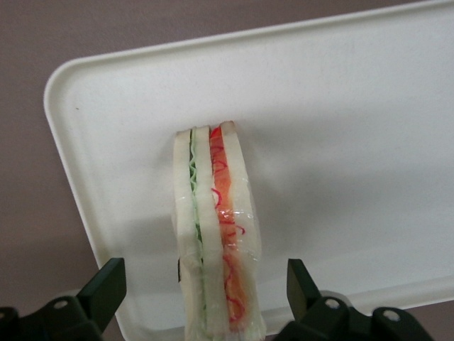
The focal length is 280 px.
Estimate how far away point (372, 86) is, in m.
0.212
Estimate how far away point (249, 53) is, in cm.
20.1
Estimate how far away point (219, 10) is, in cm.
19.4
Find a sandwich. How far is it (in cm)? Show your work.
Pixel: (213, 241)
Edges: (177, 237), (258, 229)
Size in the image = sqrt((258 - 177)**2 + (237 - 229)**2) = 81 px
Real size ~ 4.8 cm
Distance = focal length * real size / size in the image = 280 * 4.8 / 81 = 16.6 cm
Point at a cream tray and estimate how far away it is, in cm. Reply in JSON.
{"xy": [340, 128], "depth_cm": 22.0}
